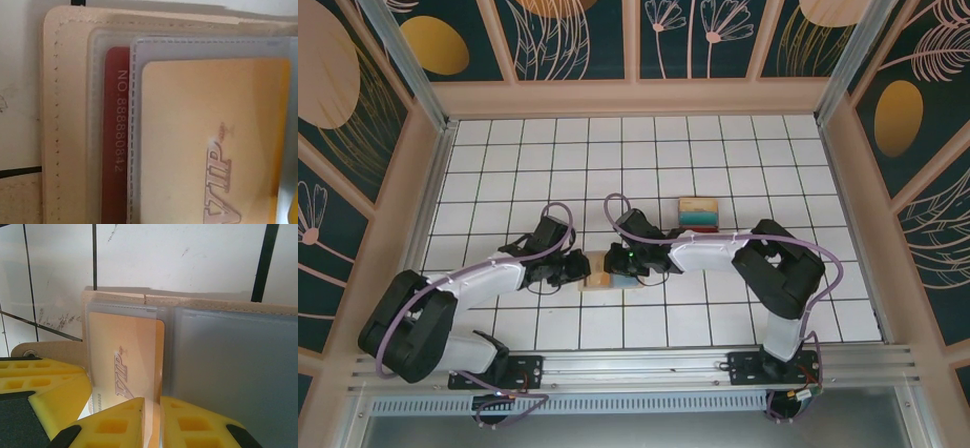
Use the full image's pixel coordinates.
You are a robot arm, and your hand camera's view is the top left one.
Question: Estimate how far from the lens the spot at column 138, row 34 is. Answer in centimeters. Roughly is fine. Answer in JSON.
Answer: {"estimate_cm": 9}

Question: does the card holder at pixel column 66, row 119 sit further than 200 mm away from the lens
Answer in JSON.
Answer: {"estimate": false}

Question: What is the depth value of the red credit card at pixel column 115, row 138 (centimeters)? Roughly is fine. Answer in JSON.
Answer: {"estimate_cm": 9}

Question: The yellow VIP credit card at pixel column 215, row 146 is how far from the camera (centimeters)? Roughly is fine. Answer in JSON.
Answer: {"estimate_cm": 11}

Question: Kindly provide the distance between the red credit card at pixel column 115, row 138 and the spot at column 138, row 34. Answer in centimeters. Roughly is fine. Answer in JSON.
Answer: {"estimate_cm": 3}

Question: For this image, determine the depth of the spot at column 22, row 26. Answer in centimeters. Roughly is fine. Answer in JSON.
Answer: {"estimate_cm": 8}

